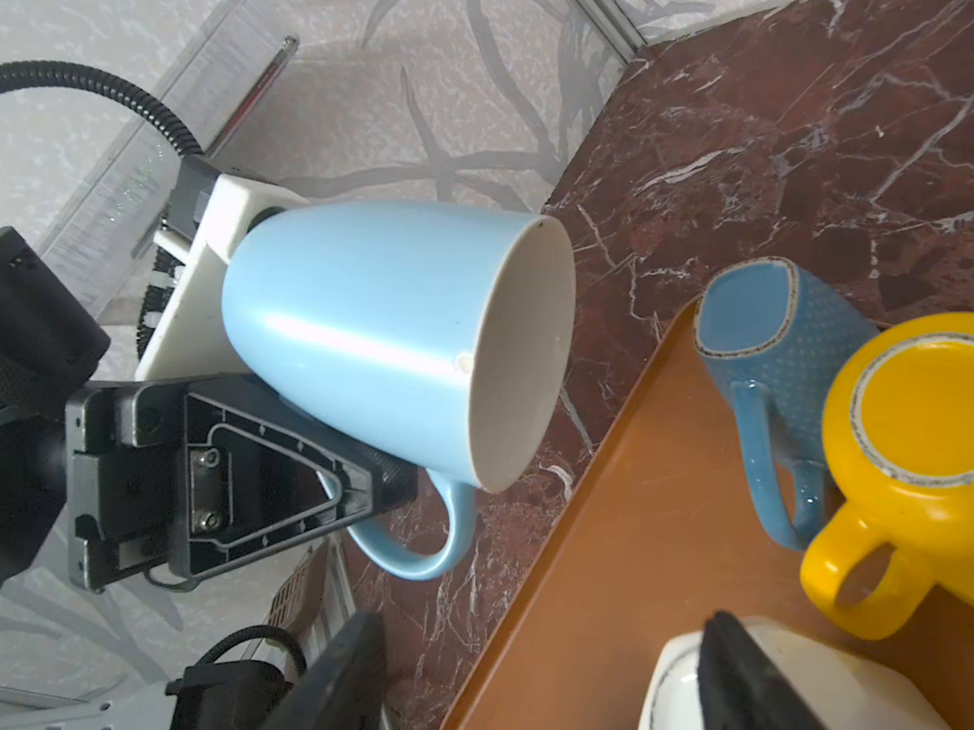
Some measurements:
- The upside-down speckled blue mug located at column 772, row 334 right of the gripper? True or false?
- true
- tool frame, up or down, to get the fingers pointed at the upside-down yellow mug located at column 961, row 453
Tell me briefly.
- Move the gripper down.
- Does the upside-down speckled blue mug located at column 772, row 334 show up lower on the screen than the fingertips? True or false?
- False.
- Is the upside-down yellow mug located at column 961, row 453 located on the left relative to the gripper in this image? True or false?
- false
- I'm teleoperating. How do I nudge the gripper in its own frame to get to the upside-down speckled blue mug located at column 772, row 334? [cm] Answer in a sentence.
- It's 10.4 cm to the right, 2.3 cm down and 14.3 cm forward in the gripper's frame.
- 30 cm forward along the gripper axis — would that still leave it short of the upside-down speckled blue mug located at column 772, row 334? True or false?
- false
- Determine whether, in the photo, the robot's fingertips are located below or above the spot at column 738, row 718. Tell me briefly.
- The robot's fingertips appear above the spot at column 738, row 718 in the photo.
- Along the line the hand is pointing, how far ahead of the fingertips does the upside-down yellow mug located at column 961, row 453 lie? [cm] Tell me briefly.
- 7.2 cm ahead.
